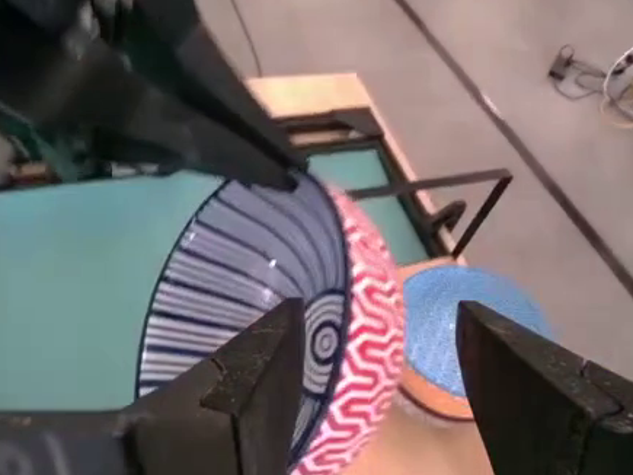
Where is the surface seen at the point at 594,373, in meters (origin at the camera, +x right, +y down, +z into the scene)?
(0.041, 0.020, 0.066)

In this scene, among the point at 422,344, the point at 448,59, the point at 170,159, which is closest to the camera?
the point at 170,159

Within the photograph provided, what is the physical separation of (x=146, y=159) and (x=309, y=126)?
49.6 cm

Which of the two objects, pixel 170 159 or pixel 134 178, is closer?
pixel 170 159

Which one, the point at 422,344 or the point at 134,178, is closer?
the point at 422,344

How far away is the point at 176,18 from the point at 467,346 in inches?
4.97

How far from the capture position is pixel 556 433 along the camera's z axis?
6.3cm

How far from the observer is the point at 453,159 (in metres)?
1.974

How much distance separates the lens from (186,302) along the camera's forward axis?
0.662 feet

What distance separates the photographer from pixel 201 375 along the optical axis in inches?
2.74

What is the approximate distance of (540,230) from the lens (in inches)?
71.69

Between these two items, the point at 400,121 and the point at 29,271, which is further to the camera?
the point at 400,121

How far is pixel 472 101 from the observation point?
2.265m

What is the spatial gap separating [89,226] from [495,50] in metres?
2.673

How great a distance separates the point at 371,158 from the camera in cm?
63.5

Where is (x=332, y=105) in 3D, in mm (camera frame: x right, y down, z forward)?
(24, -191, 681)

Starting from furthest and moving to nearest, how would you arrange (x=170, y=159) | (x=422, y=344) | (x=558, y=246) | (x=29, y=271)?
1. (x=558, y=246)
2. (x=29, y=271)
3. (x=422, y=344)
4. (x=170, y=159)

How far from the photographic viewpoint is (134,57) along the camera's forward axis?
15.4 centimetres

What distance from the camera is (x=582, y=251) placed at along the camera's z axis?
1799 mm

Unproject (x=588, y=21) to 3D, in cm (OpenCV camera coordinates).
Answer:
(184.1, -146.2, 306.5)

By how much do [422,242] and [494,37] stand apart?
2601 mm

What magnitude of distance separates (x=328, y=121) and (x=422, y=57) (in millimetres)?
2005

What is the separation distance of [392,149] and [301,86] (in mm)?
173
